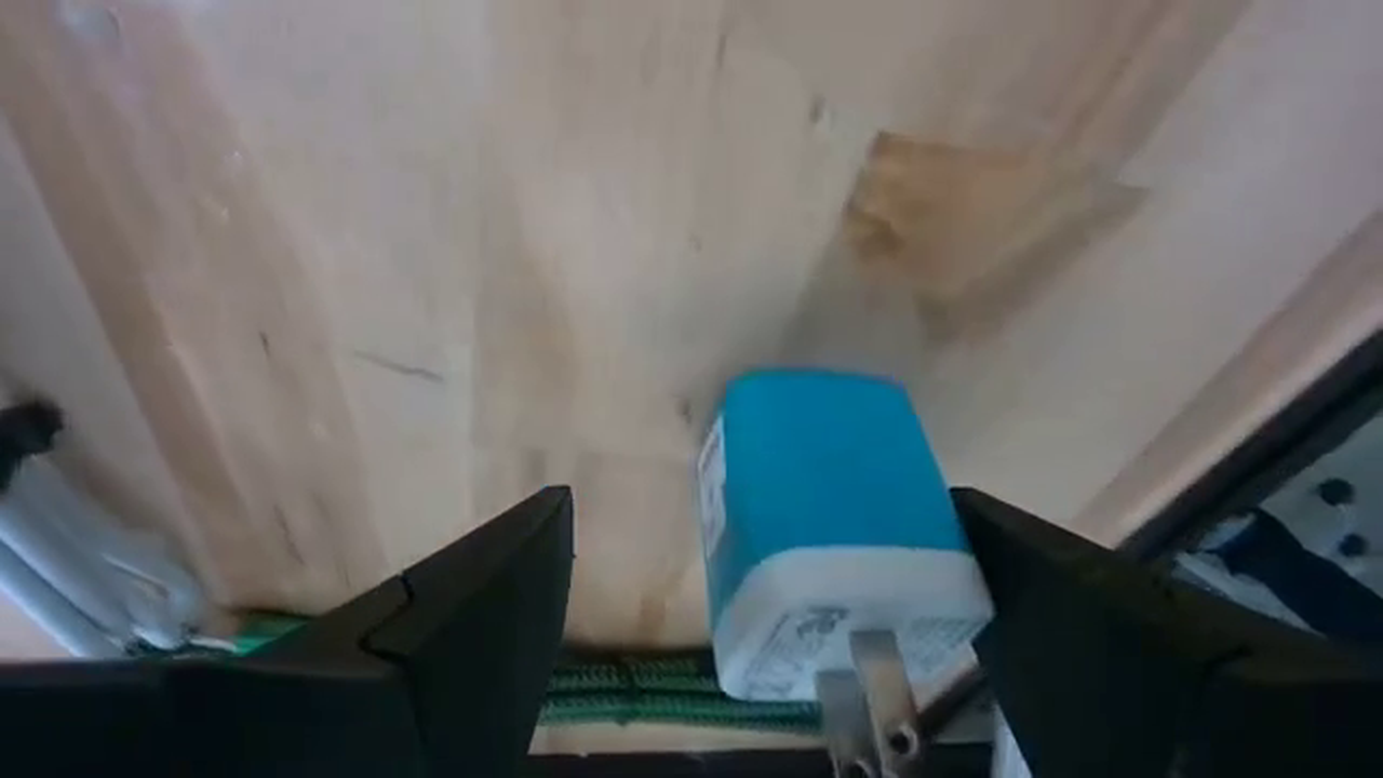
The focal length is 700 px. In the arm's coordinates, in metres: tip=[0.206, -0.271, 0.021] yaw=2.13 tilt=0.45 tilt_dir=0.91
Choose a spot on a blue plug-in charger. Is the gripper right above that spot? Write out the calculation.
Blue plug-in charger: at (826, 521)
Spot straight below the gripper: (762, 517)
Error right in the picture ≈ 0.003 m
Error up in the picture ≈ 0.020 m
Picture right, in the arm's axes = (cos(yaw), sin(yaw)) = (cos(2.13), sin(2.13)) = (-0.531, 0.848)
Picture up, in the arm's axes = (-sin(yaw), cos(yaw)) = (-0.848, -0.531)
Move = error right × picture right + error up × picture up = 0.003 × (-0.531, 0.848) + 0.020 × (-0.848, -0.531) = (-0.019, -0.008) m
Goal = tip + move = (0.206, -0.271) + (-0.019, -0.008) = (0.187, -0.279) m
Length of the move = √((-0.019)² + (-0.008)²) = 0.021 m
Lined up (within 0.02 m)? 0.021 ≥ 0.02, so no
